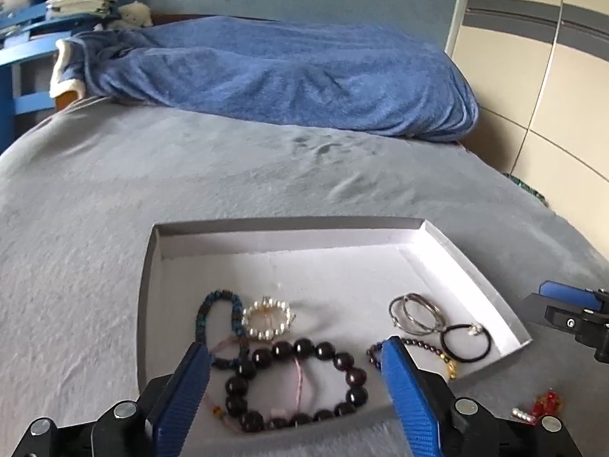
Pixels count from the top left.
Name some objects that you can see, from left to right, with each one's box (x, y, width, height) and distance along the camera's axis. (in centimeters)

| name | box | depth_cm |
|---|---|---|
| blue blanket | [58, 17, 420, 124] | 86.9 |
| blue bead bracelet | [195, 289, 54, 81] | 21.7 |
| black gold bead bracelet | [225, 338, 143, 95] | 15.8 |
| silver bangle | [241, 296, 55, 45] | 24.5 |
| black gold bead bracelet | [366, 338, 92, 42] | 22.3 |
| silver bangle | [388, 293, 59, 44] | 25.3 |

